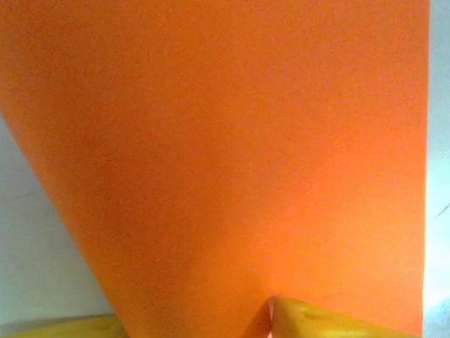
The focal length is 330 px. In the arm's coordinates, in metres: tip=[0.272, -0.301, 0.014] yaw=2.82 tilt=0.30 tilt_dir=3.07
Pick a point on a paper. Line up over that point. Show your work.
Paper: pixel (199, 141)
Going straight down, the gripper lands at: (196, 316)
Gap right in the image ≈ 0.000 m
Gap up in the image ≈ 0.051 m
Image right, in the arm's axes = (cos(yaw), sin(yaw)) = (cos(2.82), sin(2.82)) = (-0.949, 0.316)
Image up, in the arm's axes = (-sin(yaw), cos(yaw)) = (-0.316, -0.949)
Move = gap right × image right + gap up × image up = 0.000 × (-0.949, 0.316) + 0.051 × (-0.316, -0.949) = (-0.016, -0.048) m
Target = tip + move = (0.272, -0.301) + (-0.016, -0.048) = (0.256, -0.349) m
Length of the move = √((-0.016)² + (-0.048)²) = 0.051 m
Already lined up (within 0.02 m)? 0.051 ≥ 0.02, so no
